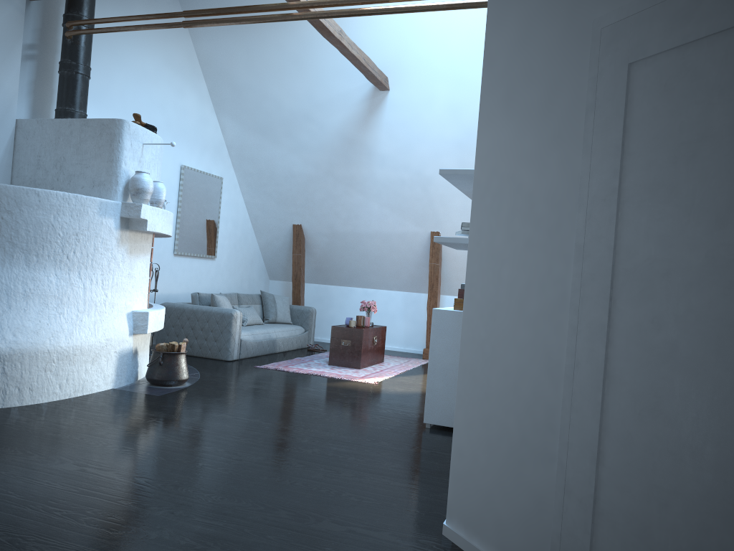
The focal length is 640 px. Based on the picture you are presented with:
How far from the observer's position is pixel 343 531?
109 inches

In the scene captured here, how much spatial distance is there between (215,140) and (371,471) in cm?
662

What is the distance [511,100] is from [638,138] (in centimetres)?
74

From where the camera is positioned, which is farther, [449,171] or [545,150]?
[449,171]

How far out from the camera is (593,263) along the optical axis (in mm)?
2132

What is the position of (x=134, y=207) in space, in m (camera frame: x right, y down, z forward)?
(-1.99, -0.58, 5.44)

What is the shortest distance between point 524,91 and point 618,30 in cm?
50

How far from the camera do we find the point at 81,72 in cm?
610

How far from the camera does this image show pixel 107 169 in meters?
5.48

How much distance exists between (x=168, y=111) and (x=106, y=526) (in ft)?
21.3

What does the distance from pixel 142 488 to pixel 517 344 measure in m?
1.95

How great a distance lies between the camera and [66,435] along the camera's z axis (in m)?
3.91

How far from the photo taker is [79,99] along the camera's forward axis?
20.0ft

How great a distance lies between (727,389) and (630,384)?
0.33m

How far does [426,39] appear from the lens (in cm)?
745

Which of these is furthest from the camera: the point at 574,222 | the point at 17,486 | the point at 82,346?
the point at 82,346

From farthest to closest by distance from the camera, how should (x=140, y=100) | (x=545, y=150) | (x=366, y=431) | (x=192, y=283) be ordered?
(x=192, y=283)
(x=140, y=100)
(x=366, y=431)
(x=545, y=150)

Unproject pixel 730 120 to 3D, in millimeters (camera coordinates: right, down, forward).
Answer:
(983, -417, 1718)

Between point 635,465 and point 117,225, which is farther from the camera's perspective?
point 117,225

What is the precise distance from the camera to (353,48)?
268 inches

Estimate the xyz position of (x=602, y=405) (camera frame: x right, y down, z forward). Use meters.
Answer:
(0.76, 0.42, 2.06)

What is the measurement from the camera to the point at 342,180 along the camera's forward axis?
9.12 meters

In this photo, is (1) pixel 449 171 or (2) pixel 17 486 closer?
(2) pixel 17 486
